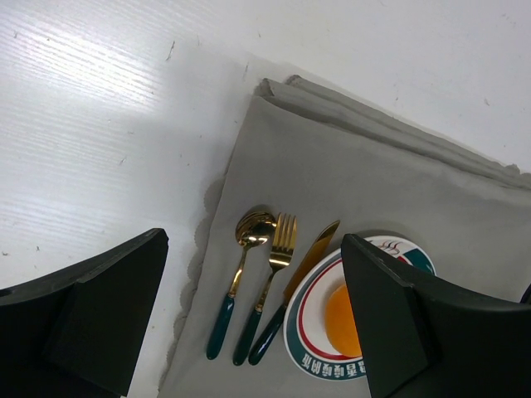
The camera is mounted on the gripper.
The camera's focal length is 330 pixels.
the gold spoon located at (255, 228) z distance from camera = 30.9 cm
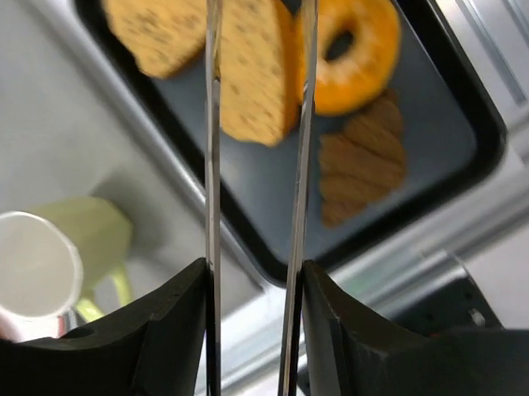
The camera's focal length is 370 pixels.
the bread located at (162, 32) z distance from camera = 30.0 cm
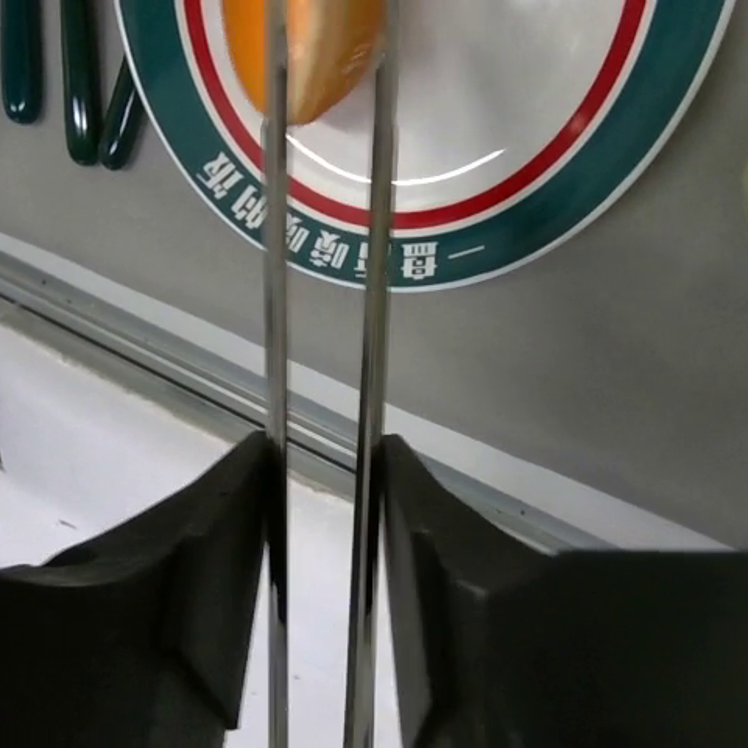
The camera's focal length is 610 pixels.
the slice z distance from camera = 17.7 cm
